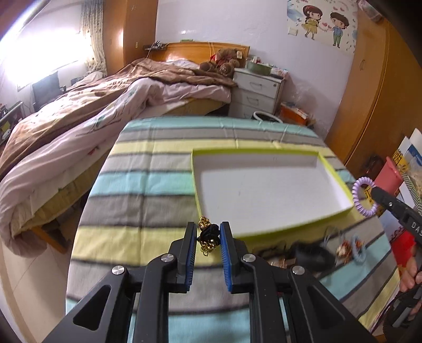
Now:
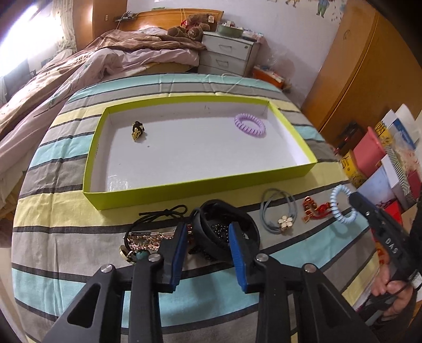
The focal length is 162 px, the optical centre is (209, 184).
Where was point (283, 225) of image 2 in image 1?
[339, 252]
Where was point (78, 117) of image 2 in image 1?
[148, 151]
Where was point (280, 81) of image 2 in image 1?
[305, 118]
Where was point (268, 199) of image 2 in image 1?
[327, 234]
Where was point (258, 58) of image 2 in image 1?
[284, 95]
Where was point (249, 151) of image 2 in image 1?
[310, 198]
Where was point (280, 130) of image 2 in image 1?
[327, 177]
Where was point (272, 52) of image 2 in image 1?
[296, 89]
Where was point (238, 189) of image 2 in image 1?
[309, 228]
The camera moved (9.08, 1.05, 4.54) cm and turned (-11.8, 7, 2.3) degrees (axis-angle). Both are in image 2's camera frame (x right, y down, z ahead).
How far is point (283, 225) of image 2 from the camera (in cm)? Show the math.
In image 1: (339, 252)
Lens distortion: too large to triangulate
Depth by eye ≈ 15.2 cm
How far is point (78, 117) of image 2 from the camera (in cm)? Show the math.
In image 1: (148, 151)
Lens distortion: too large to triangulate
Depth by eye ≈ 20.9 cm
